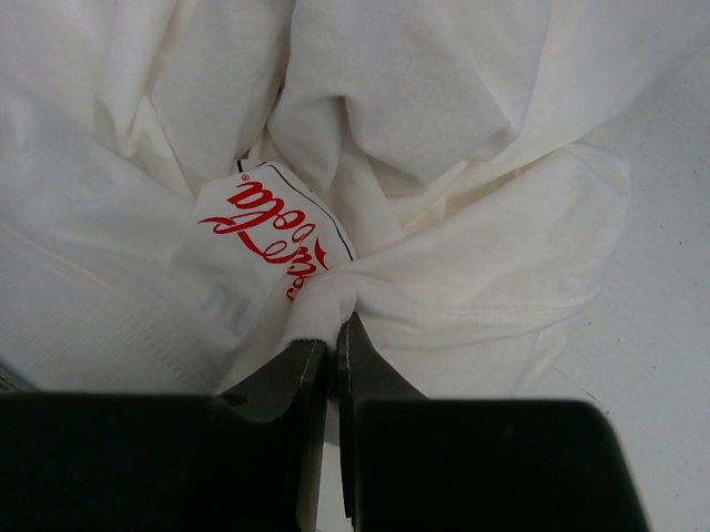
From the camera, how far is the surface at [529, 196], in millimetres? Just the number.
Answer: 171
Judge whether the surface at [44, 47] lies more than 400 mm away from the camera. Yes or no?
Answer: no
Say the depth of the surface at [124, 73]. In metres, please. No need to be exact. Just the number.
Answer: 0.14
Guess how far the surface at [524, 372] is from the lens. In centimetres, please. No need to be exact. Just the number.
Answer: 22
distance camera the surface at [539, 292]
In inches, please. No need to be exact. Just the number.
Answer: 7
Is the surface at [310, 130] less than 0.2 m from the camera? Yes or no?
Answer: yes
